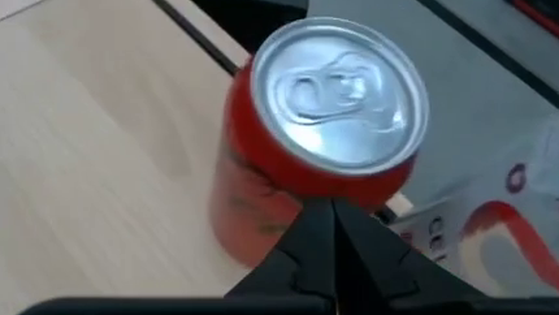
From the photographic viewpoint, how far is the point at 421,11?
5.299 feet

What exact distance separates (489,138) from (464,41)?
0.423 m

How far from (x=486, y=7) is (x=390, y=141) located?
1887 millimetres

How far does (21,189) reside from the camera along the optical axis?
0.211 m

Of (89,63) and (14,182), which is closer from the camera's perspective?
(14,182)

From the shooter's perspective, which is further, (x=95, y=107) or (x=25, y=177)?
(x=95, y=107)

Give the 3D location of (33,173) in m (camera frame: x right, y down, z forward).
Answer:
(-0.124, 0.008, 0.216)

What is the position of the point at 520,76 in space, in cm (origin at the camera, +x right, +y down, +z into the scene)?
(93.0, -31.3, 158.0)

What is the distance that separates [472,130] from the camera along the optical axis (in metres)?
1.414

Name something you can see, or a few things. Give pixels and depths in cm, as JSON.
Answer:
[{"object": "red cola can", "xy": [317, 152], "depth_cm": 11.7}]

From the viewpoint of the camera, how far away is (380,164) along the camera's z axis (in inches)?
4.69

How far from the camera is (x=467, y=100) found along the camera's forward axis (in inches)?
57.60

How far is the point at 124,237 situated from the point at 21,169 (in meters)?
0.063

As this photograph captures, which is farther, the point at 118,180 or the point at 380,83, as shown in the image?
the point at 118,180

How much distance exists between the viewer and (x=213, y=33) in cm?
31.4

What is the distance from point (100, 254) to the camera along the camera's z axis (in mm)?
205

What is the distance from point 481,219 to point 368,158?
0.036 meters

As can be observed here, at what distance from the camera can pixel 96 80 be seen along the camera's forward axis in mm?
244
